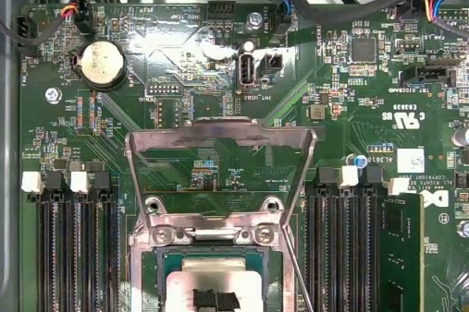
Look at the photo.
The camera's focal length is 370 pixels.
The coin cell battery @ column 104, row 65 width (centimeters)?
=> Looks like 2.2 centimeters.
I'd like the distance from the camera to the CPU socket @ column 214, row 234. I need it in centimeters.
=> I'd say 16.5 centimeters.
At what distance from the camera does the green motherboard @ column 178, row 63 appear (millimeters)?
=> I'd estimate 175 millimeters.
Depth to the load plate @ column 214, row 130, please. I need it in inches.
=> Somewhere near 6.8 inches.
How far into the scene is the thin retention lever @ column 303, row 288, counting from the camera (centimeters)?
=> About 17.3 centimeters.
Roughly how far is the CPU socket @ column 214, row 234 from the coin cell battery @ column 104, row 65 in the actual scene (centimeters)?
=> Around 9.2 centimeters, point to point.
